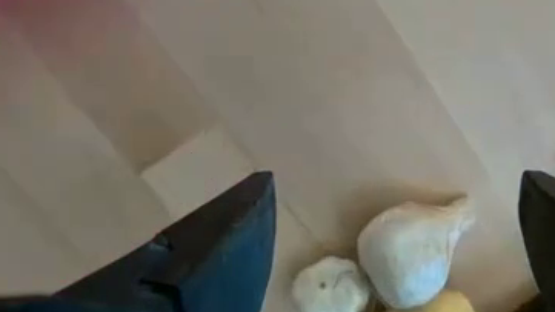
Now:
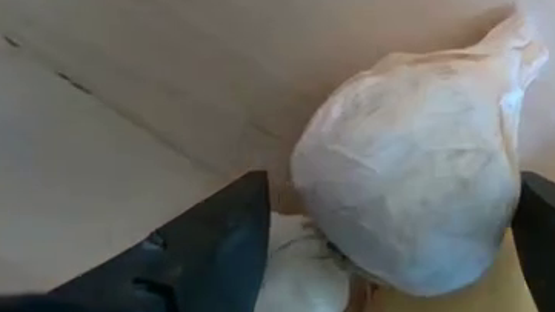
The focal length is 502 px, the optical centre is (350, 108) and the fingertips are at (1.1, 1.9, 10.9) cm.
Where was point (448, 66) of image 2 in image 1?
[431, 213]
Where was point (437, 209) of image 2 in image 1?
[415, 269]
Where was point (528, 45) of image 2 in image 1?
[467, 211]
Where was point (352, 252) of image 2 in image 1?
[375, 278]
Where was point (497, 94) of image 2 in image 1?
[448, 230]
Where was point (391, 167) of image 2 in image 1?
[399, 248]
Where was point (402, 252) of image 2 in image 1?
[395, 283]
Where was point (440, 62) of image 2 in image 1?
[429, 210]
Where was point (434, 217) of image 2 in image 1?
[413, 272]
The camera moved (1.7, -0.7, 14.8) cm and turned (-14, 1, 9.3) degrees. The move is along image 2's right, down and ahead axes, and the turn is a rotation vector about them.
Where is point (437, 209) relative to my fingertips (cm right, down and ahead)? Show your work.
In image 1: (415, 269)
Lens distortion: small
With the camera's turn undone = (415, 269) rotated by (14, -1, -9.3) degrees = (418, 130)
Shift in y = 130 − 209 = -79 px
Pixels from centre = 130 − 108 = 22 px
Depth = (focal length × move down − pixels from centre × move ahead) / shift = (502 × (-0.7) − 22 × 14.8) / (-79) = (-351.4 − 325.6) / (-79) = -677 / (-79) = 8.6 cm
Right of the camera = (x − centre x) × depth / focal length = (437 − 350) × 8.6 / 502 = 1.5 cm
Down from the camera = (y − centre y) × depth / focal length = (209 − 108) × 8.6 / 502 = 1.7 cm
Offset = (right, down, depth) − fingertips = (1.5, 1.7, 8.6) − (1.1, 1.9, 10.9) = (0.4, -0.2, -2.3) cm
Is that point where the fingertips would close? yes
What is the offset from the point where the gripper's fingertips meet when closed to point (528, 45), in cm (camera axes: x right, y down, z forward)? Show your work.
In image 1: (467, 211)
Lens distortion: small
With the camera's turn undone = (467, 211) rotated by (14, -1, -9.3) degrees = (461, 68)
Shift in x = 461 − 528 = -67 px
Pixels from centre = 461 − 350 = 111 px
Depth = (focal length × move right − pixels from centre × move ahead) / shift = (502 × 1.7 − 111 × 14.8) / (-67) = (853.4 − 1642.8) / (-67) = -789.4 / (-67) = 11.8 cm
Right of the camera = (x − centre x) × depth / focal length = (528 − 350) × 11.8 / 502 = 4.2 cm
Down from the camera = (y − centre y) × depth / focal length = (45 − 108) × 11.8 / 502 = -1.5 cm
Offset = (right, down, depth) − fingertips = (4.2, -1.5, 11.8) − (1.1, 1.9, 10.9) = (3.1, -3.4, 0.9) cm
Is that point where the fingertips would close? no
